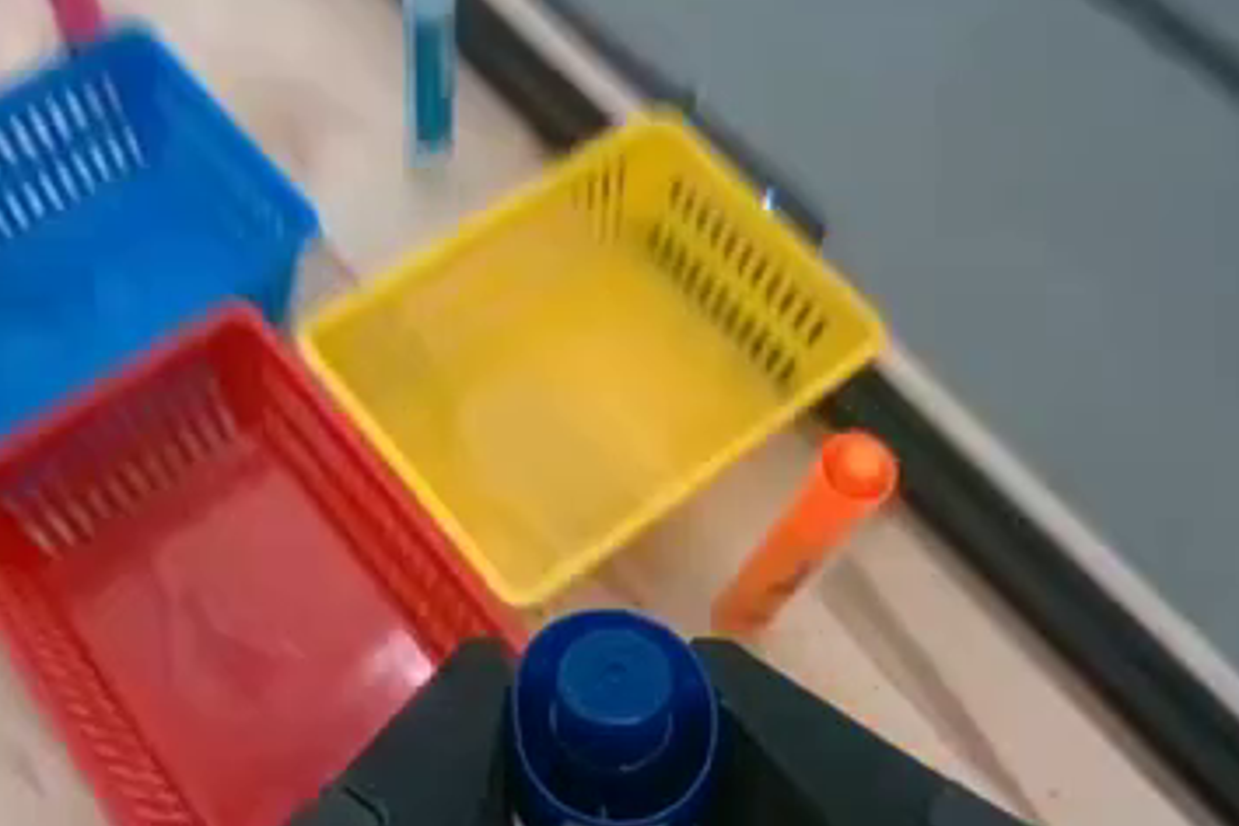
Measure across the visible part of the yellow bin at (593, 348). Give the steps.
True size ≈ 11.6 cm
Opposite edges: (494, 209), (700, 483)
Size in the image = √((700 − 494)² + (483 − 209)²) = 343 px
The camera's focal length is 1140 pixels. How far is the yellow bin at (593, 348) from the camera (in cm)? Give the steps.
Depth = focal length × true size ÷ size in the image = 1140 × 11.6 ÷ 343 = 38.6 cm
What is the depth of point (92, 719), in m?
0.32
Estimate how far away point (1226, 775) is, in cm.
34.9
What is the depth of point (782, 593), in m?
0.33
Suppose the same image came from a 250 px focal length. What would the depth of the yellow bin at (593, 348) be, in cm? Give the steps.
Depth = focal length × true size ÷ size in the image = 250 × 11.6 ÷ 343 = 8.5 cm
